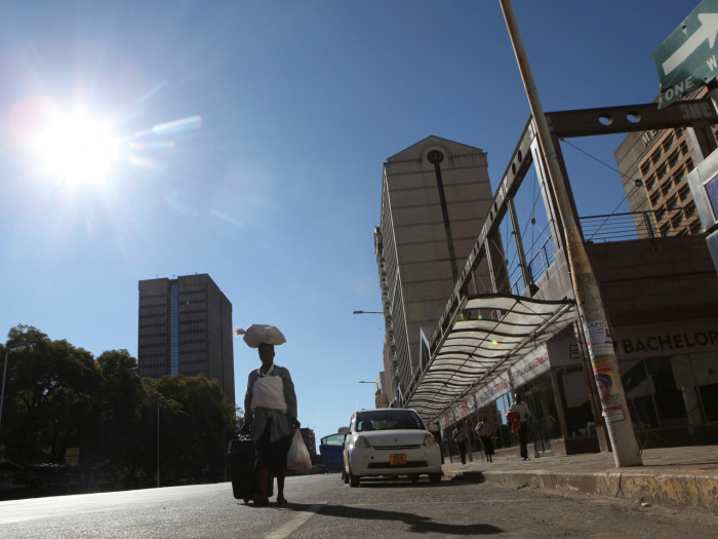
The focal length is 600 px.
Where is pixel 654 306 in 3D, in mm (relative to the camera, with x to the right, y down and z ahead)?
(7344, 915, 14944)

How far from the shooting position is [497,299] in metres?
12.0

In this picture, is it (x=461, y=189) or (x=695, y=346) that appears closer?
(x=695, y=346)

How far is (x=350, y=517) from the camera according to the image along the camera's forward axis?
493cm

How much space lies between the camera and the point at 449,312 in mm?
29249

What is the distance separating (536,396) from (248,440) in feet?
45.1

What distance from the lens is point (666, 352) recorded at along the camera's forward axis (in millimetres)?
15054

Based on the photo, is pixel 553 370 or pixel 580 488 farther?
pixel 553 370

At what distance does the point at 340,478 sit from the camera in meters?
19.0

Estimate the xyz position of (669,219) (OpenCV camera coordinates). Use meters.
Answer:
(9.37, -1.52, 18.19)

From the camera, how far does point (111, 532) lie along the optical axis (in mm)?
4442

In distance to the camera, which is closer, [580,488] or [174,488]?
[580,488]

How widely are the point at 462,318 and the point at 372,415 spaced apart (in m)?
3.16

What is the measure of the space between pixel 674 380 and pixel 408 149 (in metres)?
51.2

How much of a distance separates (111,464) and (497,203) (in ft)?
137

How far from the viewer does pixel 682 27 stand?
835 centimetres

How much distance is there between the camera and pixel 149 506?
7.65 metres

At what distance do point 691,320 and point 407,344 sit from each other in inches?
1753

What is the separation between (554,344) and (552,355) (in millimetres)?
317

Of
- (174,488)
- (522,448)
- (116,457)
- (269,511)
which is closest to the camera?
(269,511)

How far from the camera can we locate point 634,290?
15.0 meters

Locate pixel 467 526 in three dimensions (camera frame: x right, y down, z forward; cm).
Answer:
(74, 174, 409)

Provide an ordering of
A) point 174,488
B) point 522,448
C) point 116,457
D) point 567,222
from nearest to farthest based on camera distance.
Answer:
point 567,222, point 522,448, point 174,488, point 116,457
